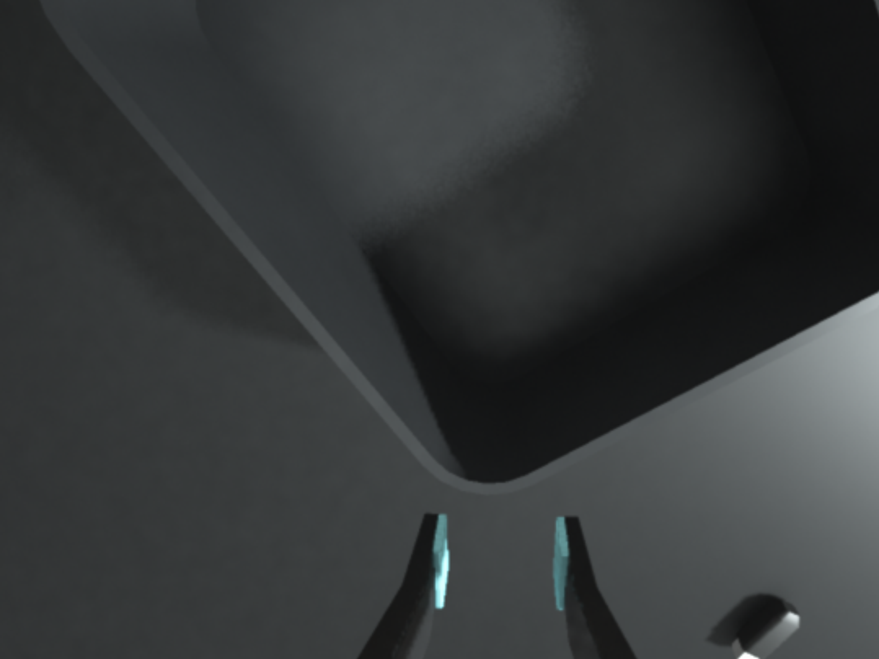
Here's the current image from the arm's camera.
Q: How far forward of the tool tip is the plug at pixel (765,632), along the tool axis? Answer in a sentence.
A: In the gripper's forward direction, the gap from the tips to the plug at pixel (765,632) measures 14.4 centimetres.
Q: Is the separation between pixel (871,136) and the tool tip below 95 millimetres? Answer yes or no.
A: No.
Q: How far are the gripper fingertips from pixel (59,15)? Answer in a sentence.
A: The Euclidean distance from the gripper fingertips to pixel (59,15) is 19.7 centimetres.
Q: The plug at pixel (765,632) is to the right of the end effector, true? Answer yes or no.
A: Yes.
